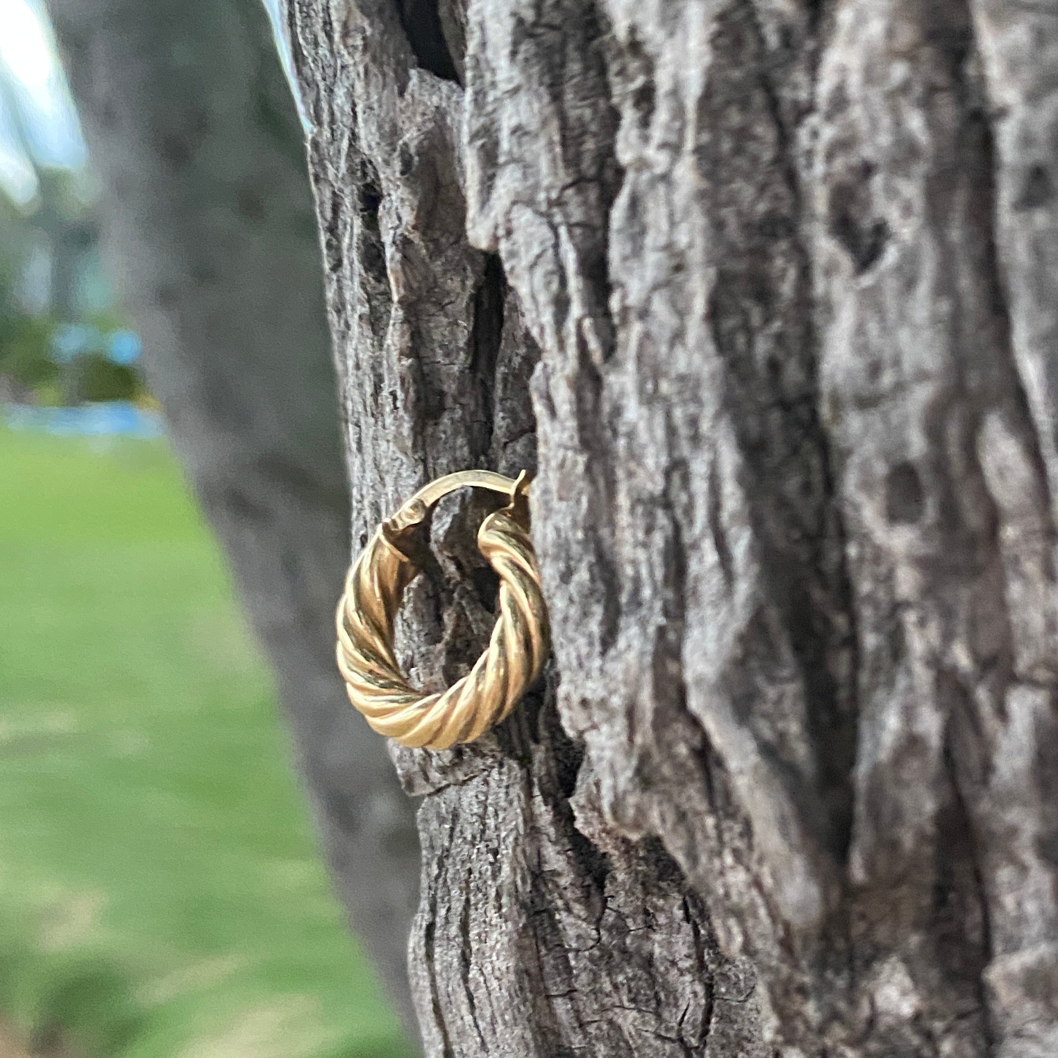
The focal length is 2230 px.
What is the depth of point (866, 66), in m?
0.153
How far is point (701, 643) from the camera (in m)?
0.162
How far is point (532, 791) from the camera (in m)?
0.189
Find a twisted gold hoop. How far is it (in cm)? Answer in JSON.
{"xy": [388, 596], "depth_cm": 18.9}
